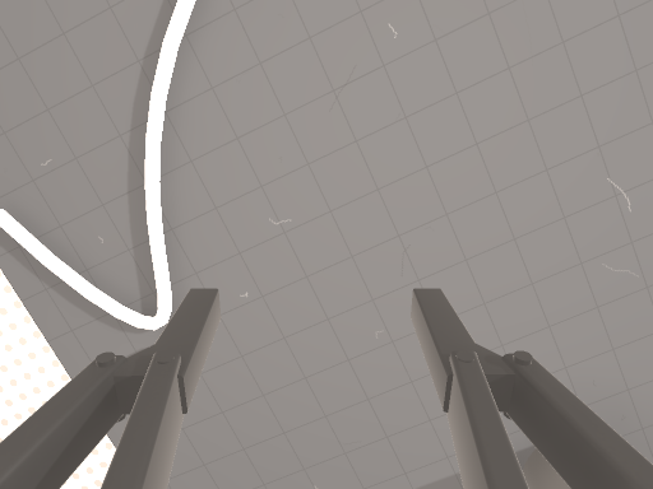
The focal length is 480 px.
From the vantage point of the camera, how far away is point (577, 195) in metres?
0.219

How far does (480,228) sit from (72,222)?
0.641ft

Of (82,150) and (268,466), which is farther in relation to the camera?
(268,466)

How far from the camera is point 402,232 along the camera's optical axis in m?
0.225

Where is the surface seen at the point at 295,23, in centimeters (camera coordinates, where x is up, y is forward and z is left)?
(9.6, 20.6, 1.4)

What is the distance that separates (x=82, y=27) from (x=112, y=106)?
0.115 ft

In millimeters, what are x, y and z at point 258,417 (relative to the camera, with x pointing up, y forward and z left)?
(-91, 251, 36)

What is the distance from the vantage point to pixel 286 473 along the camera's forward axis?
258 mm

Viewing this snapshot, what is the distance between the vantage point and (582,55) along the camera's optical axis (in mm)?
205

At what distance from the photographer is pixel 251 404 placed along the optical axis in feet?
0.817

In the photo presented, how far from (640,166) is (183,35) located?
212mm

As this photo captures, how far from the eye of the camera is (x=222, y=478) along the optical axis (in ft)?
0.853

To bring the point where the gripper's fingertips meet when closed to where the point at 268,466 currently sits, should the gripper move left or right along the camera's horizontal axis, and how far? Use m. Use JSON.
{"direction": "left", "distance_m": 0.028}

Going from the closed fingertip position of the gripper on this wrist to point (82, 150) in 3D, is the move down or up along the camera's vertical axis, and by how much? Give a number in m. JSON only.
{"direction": "up", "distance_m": 0.064}

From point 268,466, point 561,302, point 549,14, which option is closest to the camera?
point 549,14

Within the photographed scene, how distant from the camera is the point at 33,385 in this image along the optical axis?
1.247 metres

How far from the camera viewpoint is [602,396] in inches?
9.51

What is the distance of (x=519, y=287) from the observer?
230 millimetres

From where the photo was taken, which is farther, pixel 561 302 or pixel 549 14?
pixel 561 302

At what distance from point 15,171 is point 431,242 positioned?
7.86 inches

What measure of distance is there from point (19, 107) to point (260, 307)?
14.4 centimetres

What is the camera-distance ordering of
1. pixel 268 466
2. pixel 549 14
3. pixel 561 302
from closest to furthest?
pixel 549 14
pixel 561 302
pixel 268 466

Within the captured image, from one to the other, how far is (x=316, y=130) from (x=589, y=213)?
0.433 ft

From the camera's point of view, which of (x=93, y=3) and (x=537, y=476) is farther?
(x=537, y=476)

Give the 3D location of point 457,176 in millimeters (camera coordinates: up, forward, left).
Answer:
(31, 219, -60)

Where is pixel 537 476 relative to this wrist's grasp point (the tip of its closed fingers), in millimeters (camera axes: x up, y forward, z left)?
(-95, 70, -108)

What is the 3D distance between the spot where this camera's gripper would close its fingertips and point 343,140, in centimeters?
8.6
